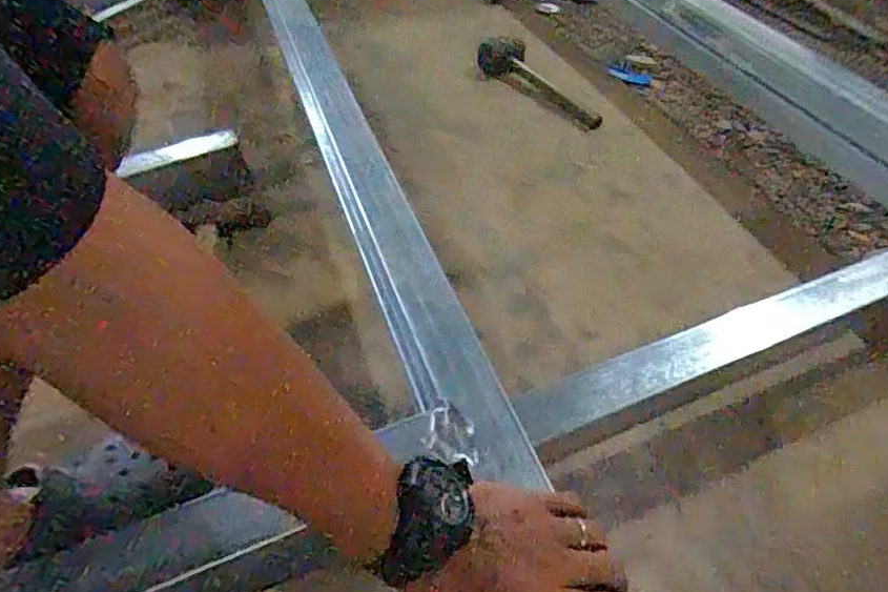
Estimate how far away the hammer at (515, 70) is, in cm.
119.8
